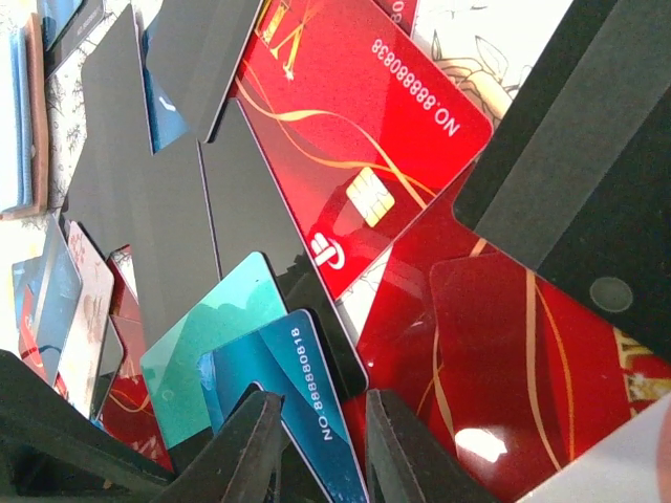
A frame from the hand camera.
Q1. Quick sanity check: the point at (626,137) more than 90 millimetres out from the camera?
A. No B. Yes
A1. A. No

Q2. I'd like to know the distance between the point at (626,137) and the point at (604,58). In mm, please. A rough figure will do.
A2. 13 millimetres

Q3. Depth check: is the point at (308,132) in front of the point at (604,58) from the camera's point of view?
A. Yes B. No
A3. B. No

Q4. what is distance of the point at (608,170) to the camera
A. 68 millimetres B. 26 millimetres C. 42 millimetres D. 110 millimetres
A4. A. 68 millimetres

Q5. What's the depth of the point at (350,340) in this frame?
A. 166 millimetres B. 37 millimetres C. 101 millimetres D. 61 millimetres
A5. C. 101 millimetres

